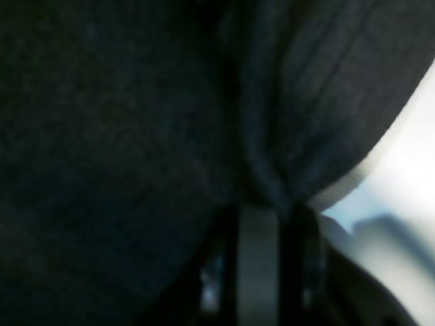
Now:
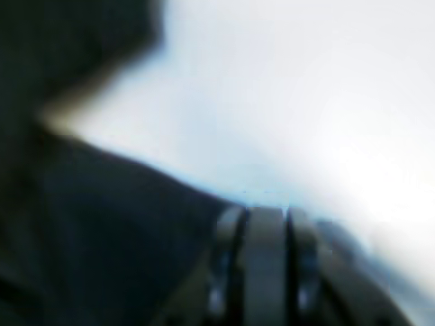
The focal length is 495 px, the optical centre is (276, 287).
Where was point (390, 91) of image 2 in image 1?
out of view
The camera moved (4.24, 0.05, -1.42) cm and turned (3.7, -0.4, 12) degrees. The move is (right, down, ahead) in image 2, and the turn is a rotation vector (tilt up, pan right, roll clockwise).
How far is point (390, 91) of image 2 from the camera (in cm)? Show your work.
Match in image 1: out of view, so can't triangulate
Depth ≈ 12.9 cm
